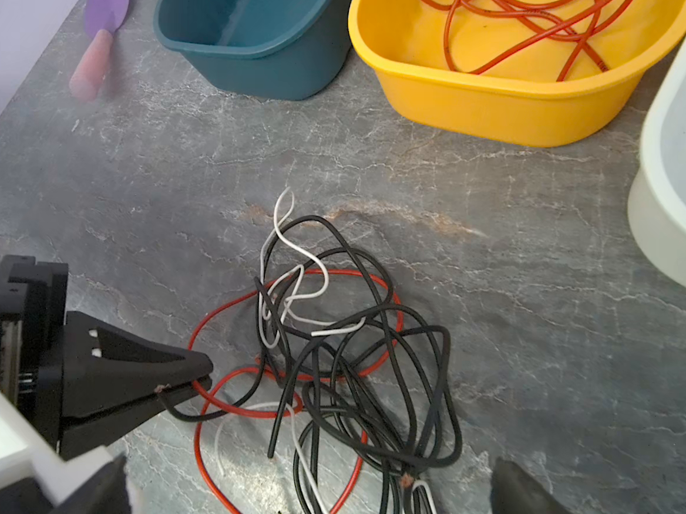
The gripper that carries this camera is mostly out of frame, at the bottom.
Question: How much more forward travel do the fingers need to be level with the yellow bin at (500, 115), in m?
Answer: about 0.157m

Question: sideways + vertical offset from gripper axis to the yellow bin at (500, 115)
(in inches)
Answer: right 4.1in and up 2.2in

